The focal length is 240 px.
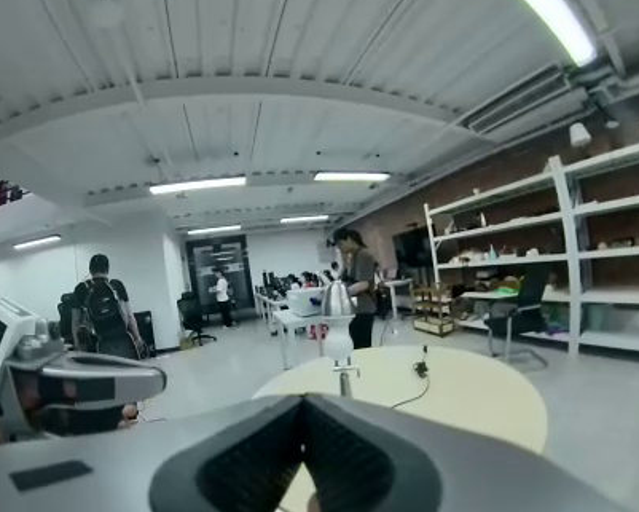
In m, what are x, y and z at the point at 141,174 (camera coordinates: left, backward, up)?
(2.440, -2.762, 1.164)

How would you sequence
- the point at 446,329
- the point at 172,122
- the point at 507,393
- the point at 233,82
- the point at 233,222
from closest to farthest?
the point at 507,393, the point at 233,82, the point at 172,122, the point at 446,329, the point at 233,222

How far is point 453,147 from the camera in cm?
343.6

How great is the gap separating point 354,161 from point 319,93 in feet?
6.487

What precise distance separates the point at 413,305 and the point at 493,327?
7.536 feet

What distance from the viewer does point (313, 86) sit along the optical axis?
1907mm

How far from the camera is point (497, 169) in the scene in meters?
2.981

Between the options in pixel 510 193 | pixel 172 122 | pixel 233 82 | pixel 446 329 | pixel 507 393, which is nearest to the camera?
pixel 507 393

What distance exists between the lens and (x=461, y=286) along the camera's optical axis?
3.364 m

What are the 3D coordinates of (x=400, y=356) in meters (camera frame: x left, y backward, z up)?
(-0.382, -1.036, -0.462)

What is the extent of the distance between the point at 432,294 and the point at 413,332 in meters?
0.726

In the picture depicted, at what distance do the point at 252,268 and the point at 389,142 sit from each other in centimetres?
369.3

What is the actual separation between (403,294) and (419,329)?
150.5 cm

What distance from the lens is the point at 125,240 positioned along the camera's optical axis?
149.09 inches

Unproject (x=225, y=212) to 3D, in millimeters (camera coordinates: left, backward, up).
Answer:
(2040, -4987, 958)

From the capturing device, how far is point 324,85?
6.393 feet

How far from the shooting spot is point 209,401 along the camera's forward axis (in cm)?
212.5

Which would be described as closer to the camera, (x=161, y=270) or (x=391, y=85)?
(x=391, y=85)

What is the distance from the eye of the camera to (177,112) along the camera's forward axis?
1907 millimetres

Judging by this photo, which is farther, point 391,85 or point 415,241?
point 415,241

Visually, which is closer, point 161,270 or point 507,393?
point 507,393

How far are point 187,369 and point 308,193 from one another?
3.897m

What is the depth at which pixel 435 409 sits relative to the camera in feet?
1.962
